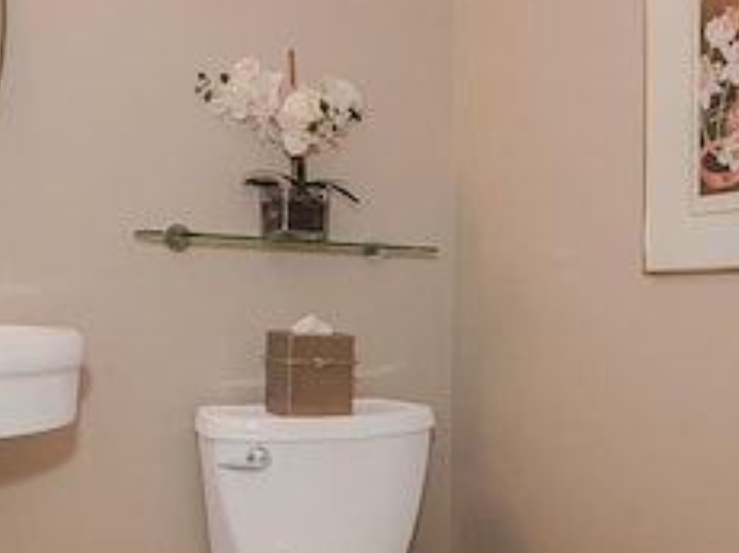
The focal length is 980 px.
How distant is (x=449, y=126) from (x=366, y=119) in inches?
8.3

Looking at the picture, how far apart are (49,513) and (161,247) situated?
0.50m

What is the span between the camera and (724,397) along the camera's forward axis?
1.52 metres

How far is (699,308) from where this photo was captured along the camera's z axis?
5.14ft

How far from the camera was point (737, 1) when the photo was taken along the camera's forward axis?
1.52 meters

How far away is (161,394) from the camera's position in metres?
1.78

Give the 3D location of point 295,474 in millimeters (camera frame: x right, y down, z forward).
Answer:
(-125, 334, 1634)

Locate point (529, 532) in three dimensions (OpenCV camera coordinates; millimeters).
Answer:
(306, 493, 1880)

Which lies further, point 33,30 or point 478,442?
point 478,442

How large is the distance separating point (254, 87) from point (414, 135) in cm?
41

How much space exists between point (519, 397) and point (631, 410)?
0.28 meters

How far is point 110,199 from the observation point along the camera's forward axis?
68.2 inches

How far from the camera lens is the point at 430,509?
2.07 meters

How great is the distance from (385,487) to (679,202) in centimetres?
69

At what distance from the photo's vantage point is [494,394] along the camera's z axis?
1974 millimetres

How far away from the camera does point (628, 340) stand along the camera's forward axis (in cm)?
169

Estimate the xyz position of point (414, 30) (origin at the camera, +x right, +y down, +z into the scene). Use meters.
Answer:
(0.09, -0.51, 2.06)

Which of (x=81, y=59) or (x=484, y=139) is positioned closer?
(x=81, y=59)

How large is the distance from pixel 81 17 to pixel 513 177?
2.82 ft

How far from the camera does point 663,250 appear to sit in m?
1.61
